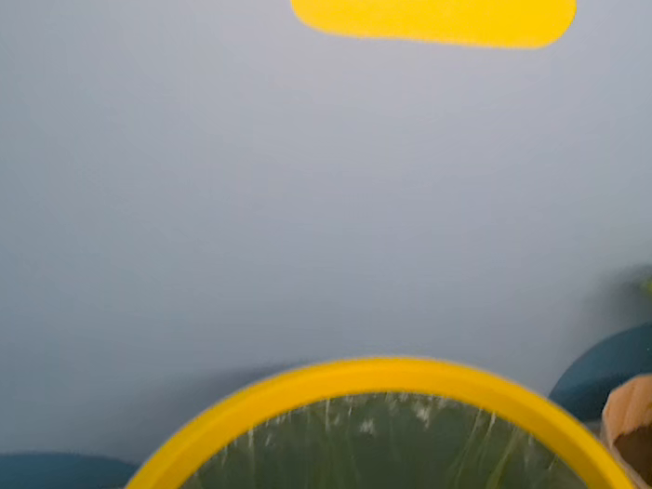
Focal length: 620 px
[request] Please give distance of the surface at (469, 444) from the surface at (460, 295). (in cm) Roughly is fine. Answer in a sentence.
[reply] distance from the surface at (469, 444) to the surface at (460, 295) is roughly 22 centimetres
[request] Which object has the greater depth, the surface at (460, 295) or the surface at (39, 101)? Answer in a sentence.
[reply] Seen from the camera, of the surface at (460, 295) and the surface at (39, 101) the further one is the surface at (460, 295).
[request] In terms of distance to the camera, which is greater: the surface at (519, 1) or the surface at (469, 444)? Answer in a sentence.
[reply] Between the surface at (519, 1) and the surface at (469, 444), the more distant from the lens is the surface at (519, 1).
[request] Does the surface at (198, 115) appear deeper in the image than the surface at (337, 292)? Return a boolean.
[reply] false
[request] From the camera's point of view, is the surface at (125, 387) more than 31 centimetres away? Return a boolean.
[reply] true
